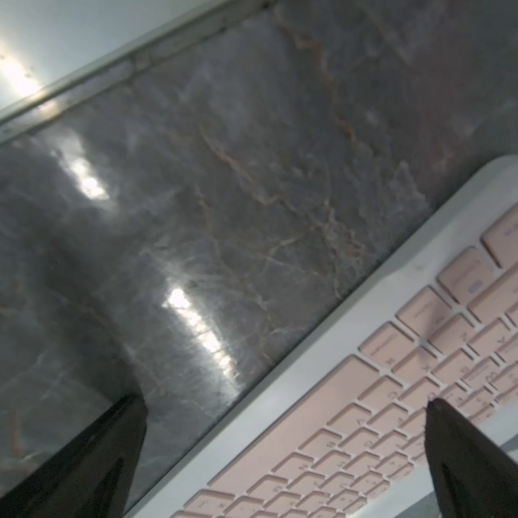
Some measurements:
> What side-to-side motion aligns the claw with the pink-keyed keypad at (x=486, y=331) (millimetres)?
75 mm to the right
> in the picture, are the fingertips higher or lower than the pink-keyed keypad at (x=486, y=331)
lower
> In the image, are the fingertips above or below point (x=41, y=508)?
above
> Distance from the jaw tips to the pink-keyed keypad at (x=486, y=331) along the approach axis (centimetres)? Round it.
2 cm
